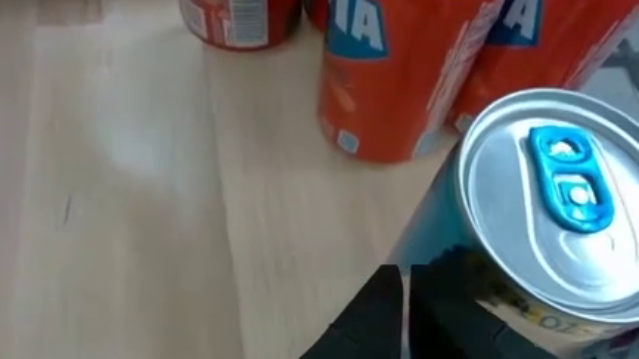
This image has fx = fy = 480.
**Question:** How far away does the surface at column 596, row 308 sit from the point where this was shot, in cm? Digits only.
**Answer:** 8.7

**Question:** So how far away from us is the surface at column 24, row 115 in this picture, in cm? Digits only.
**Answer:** 29.7

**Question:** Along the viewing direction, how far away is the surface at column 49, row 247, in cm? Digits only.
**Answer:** 26.0

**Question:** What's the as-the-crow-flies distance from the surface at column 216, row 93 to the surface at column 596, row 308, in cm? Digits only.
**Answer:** 21.7

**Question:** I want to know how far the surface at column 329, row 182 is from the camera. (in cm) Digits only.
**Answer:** 24.0

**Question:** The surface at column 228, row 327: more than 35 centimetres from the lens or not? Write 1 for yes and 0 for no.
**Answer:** 0

